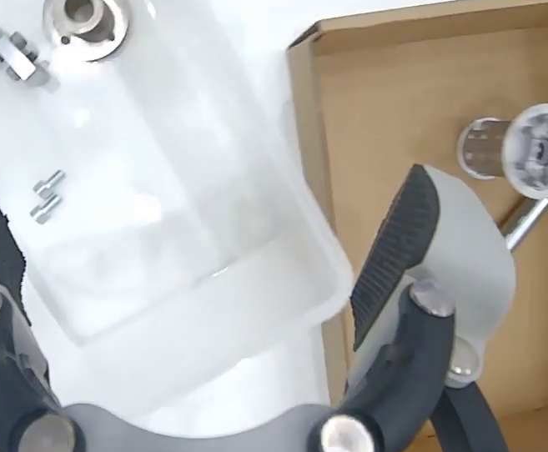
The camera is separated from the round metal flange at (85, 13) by 0.225 m.
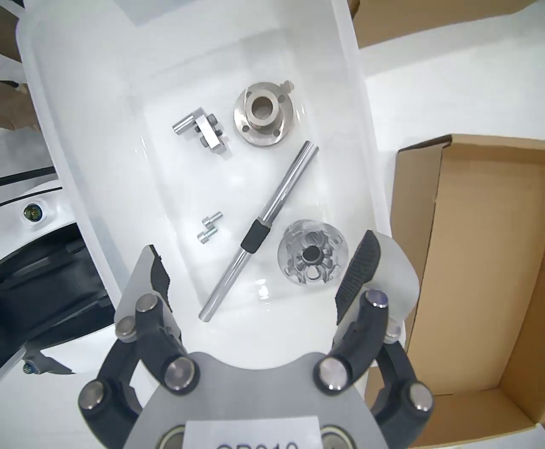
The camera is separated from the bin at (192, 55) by 0.195 m.
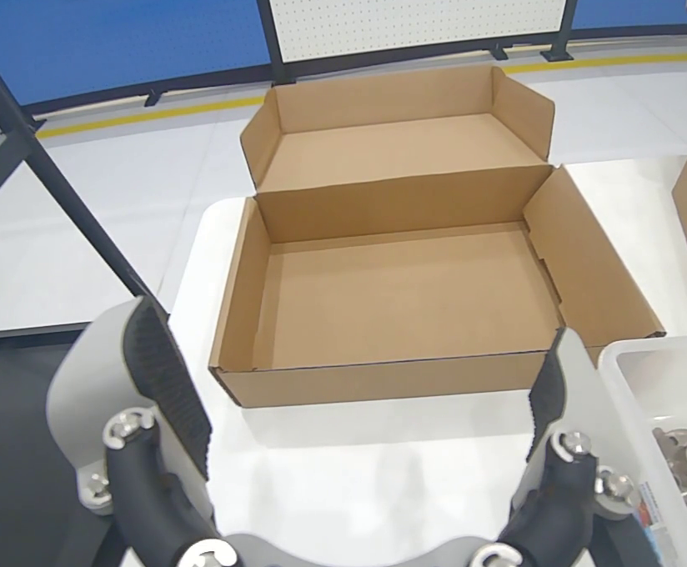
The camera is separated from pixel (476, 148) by 0.485 m.
